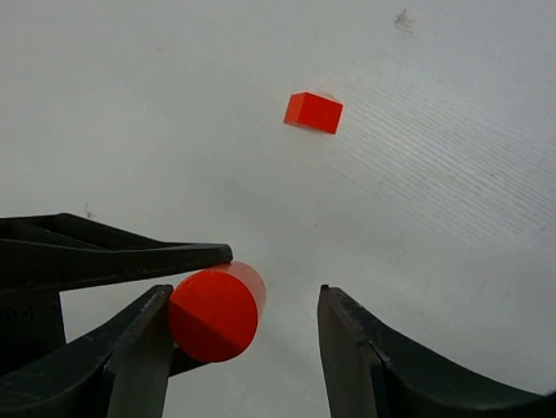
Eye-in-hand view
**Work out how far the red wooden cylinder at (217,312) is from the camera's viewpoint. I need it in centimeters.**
That's 13.1 centimeters.

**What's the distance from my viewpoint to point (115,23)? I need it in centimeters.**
52.4 centimeters from the camera.

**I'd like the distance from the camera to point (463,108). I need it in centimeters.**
It's roughly 37.8 centimeters from the lens.

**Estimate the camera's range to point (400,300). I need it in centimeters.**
It's roughly 38.8 centimeters from the lens.

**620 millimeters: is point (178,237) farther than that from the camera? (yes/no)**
no

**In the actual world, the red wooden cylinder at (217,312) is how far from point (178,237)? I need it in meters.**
They're about 0.354 meters apart.

